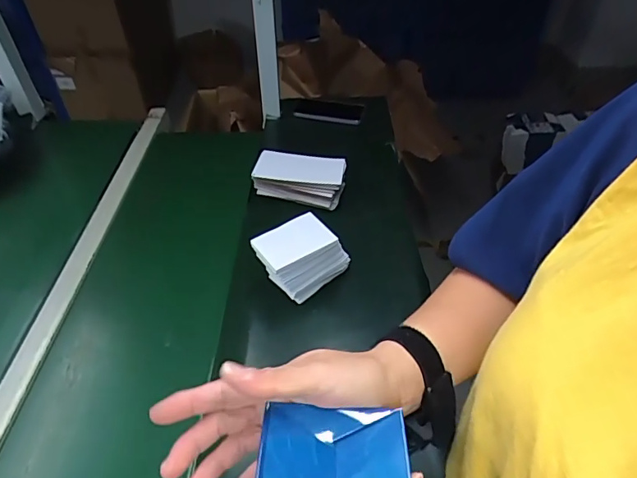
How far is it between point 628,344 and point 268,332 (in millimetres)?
502

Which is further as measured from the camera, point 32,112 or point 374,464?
point 32,112

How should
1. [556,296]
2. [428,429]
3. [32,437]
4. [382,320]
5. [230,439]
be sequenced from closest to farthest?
[556,296]
[230,439]
[428,429]
[32,437]
[382,320]

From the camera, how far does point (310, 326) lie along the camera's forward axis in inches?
26.53

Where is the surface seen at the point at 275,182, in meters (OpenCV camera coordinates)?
(-0.078, -0.100, 0.814)

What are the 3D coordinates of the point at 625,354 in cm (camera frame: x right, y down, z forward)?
(13.5, 5.1, 20.7)

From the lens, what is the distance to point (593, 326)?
0.221 m

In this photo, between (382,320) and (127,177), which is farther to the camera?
(127,177)

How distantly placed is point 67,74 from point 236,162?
4.130 ft

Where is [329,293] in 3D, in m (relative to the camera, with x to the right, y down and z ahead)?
(0.016, 0.085, 0.709)

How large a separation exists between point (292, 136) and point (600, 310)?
878 mm

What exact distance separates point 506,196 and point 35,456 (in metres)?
0.597

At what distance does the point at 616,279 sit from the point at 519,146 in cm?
147.0

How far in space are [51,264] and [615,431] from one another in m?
1.079

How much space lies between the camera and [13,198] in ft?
2.959

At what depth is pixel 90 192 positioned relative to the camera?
1.063m

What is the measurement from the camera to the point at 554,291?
0.792ft

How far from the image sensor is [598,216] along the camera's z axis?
0.823 feet

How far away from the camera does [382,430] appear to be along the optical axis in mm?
268

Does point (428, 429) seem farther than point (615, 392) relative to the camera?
Yes

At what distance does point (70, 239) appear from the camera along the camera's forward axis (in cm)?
104.3

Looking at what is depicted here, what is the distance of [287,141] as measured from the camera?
103.5cm

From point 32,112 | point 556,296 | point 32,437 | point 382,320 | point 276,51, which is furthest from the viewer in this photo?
point 276,51
